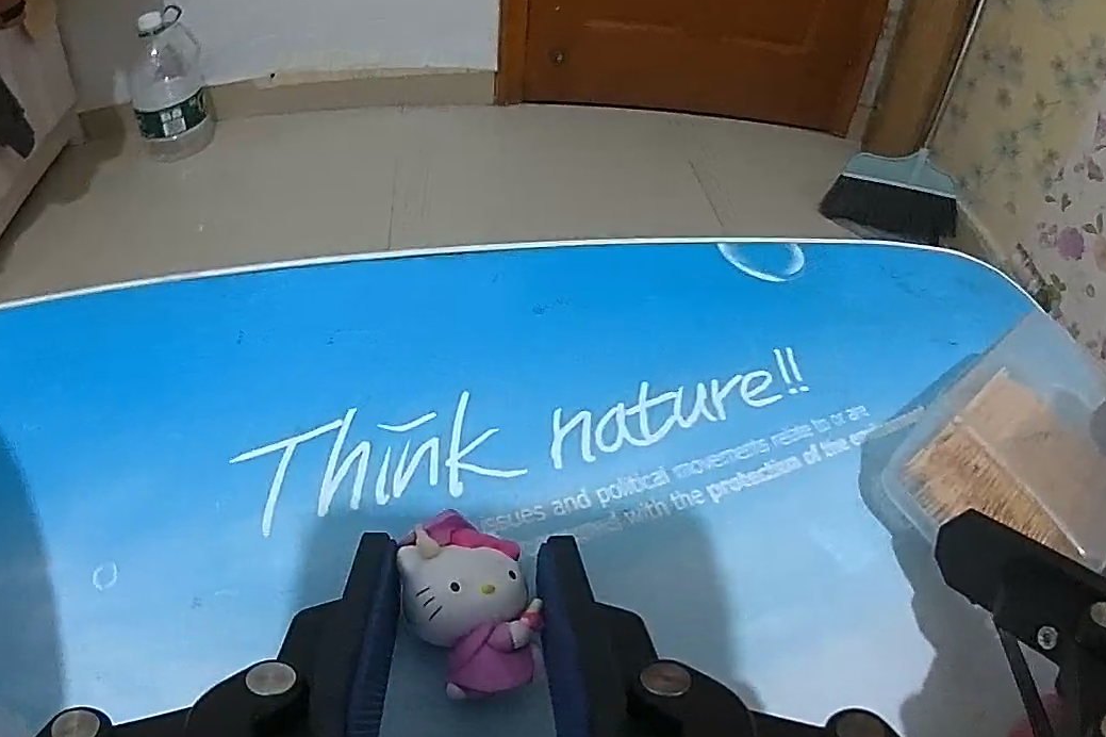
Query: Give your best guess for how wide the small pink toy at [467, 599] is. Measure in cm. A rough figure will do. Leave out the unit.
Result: 2
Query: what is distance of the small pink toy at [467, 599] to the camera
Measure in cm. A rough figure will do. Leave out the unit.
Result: 11
